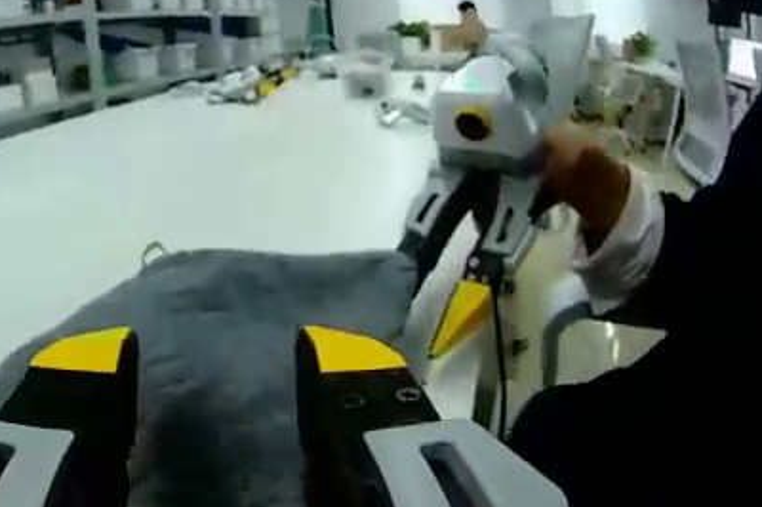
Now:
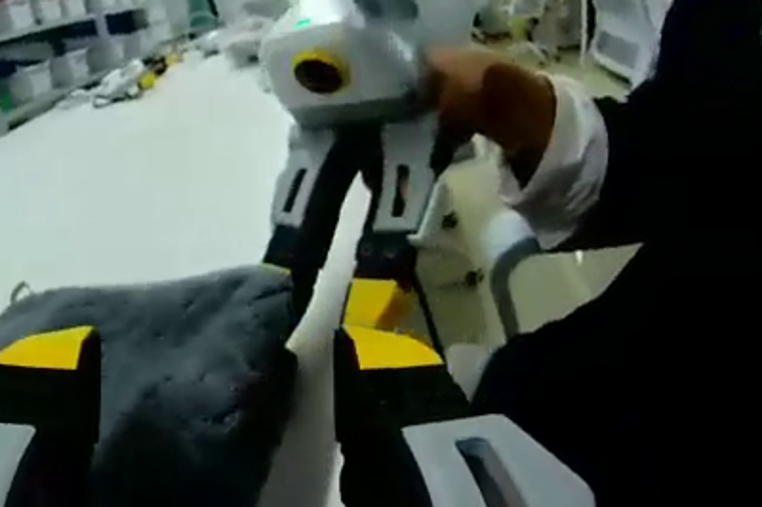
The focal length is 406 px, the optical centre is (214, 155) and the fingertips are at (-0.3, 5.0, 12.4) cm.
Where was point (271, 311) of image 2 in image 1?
[410, 284]
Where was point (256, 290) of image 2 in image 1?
[397, 266]
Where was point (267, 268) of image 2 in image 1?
[401, 255]
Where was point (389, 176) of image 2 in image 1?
[500, 212]
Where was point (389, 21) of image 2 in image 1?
[526, 100]
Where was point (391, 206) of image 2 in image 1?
[497, 235]
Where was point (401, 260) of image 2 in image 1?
[502, 275]
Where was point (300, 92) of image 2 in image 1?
[454, 135]
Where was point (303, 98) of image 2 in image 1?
[454, 140]
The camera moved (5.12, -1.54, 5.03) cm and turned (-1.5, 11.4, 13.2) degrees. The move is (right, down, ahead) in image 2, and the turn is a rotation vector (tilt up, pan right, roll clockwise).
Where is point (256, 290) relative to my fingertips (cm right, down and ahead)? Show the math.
Match in image 1: (397, 266)
Lens distortion: too large to triangulate
Depth by eye ≈ 16.4 cm
Right of the camera ≈ 1.7 cm
Down from the camera ≈ 5.7 cm
Offset = (right, down, depth) - fingertips = (1.7, 5.7, 16.4) - (-0.3, 5.0, 12.4) = (2.0, 0.7, 4.0) cm
Would closing now pinch that exact spot? no
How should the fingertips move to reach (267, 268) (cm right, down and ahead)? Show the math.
Match in image 1: (401, 255)
Lens distortion: too large to triangulate
Depth by eye ≈ 17.9 cm
Right of the camera ≈ 2.4 cm
Down from the camera ≈ 5.2 cm
Offset = (right, down, depth) - fingertips = (2.4, 5.2, 17.9) - (-0.3, 5.0, 12.4) = (2.7, 0.2, 5.5) cm
Would closing now pinch that exact spot? no
